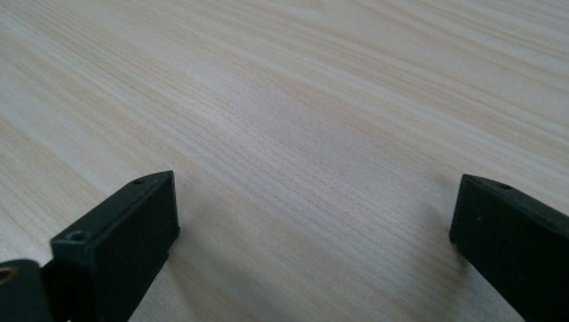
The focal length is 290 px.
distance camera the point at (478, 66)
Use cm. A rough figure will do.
Looks like 13 centimetres.
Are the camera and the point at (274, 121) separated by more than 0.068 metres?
yes
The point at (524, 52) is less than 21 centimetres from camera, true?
yes
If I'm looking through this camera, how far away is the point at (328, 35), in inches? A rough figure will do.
Estimated at 6 inches.
